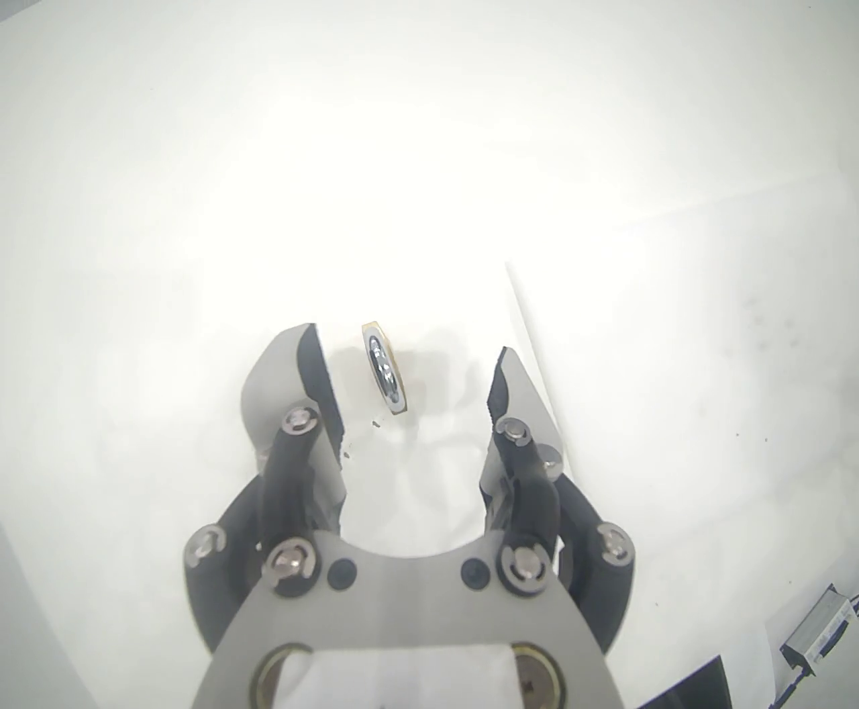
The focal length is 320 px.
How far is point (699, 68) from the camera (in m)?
0.207
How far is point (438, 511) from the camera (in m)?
0.183
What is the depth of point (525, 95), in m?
0.194
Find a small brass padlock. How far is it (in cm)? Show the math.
Pixel: (384, 366)
Endpoints: (370, 322), (399, 414)
Size in the image = √((399 − 370)² + (414 − 322)²) = 96 px
True size ≈ 4.0 cm
Distance from the camera = focal length × true size / size in the image = 320 × 4.0 / 96 = 13.3 cm
